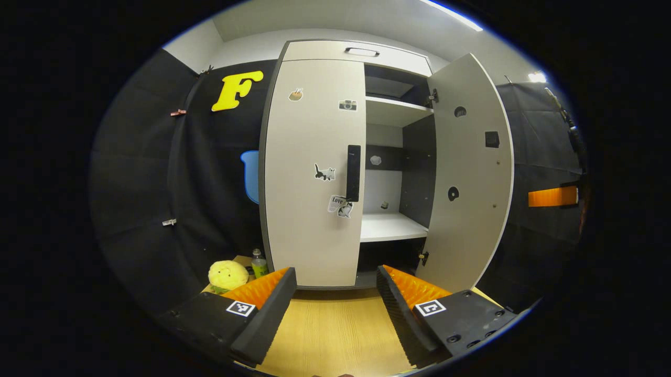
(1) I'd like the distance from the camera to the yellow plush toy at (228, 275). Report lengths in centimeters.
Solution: 49.4 centimeters
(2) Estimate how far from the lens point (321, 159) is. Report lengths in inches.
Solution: 15.6 inches
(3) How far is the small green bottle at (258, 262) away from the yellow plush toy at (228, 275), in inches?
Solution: 6.1 inches
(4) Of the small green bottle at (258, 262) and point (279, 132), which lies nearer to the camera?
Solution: point (279, 132)
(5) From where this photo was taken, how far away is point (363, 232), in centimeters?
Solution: 49.9 centimeters
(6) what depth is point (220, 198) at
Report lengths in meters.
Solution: 0.743 meters
